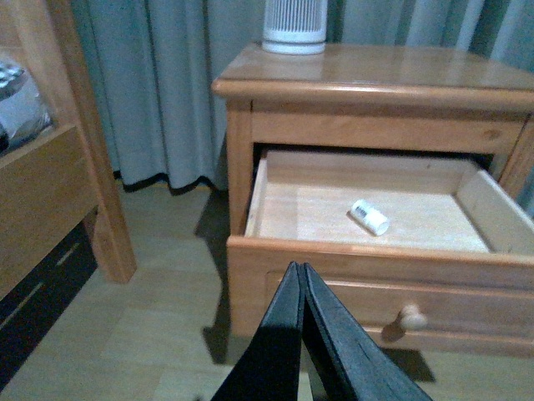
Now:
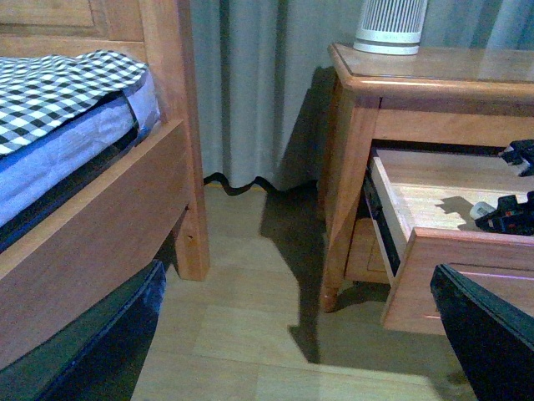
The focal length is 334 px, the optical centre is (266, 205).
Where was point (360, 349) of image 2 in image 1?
hidden
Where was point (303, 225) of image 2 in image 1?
hidden
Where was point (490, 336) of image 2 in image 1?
on the gripper
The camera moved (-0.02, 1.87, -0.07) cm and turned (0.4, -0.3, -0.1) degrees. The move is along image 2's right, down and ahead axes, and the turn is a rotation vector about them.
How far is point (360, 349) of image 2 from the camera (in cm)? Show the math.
Match in image 1: hidden, so can't triangulate
Depth ≈ 63.6 cm
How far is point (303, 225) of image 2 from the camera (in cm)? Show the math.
Match in image 1: hidden, so can't triangulate
Depth ≈ 100.2 cm
